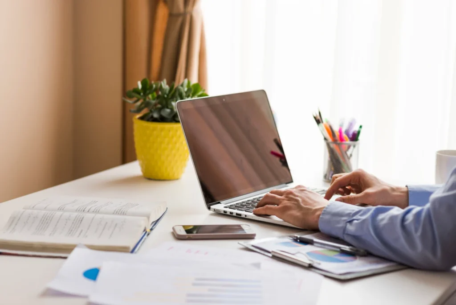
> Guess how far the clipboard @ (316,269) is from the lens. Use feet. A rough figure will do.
4 feet.
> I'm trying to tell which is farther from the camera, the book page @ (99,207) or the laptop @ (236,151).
The laptop.
